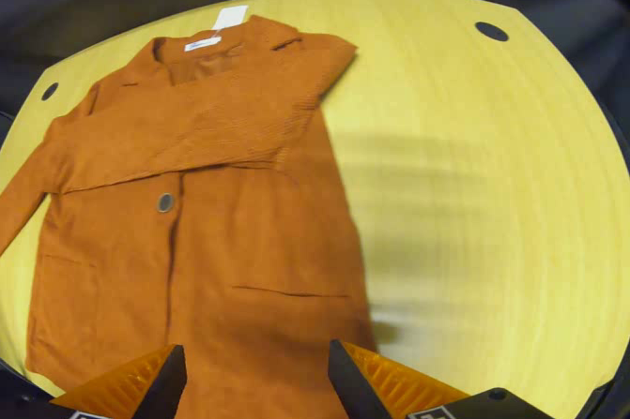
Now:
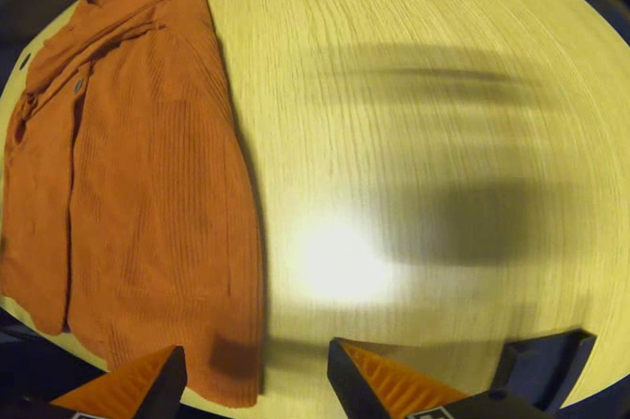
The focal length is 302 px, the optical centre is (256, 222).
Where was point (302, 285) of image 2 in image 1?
hidden
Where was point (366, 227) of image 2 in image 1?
hidden
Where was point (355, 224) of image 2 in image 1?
hidden
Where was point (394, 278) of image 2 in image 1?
hidden
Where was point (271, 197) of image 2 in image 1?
hidden
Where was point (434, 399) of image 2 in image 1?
on the gripper
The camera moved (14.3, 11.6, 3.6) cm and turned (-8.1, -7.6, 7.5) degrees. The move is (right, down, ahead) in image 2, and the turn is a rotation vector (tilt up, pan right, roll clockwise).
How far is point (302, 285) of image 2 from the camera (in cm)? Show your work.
In image 1: hidden, so can't triangulate
Depth ≈ 15.0 cm
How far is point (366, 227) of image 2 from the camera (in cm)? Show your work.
In image 1: hidden, so can't triangulate
Depth ≈ 13.9 cm
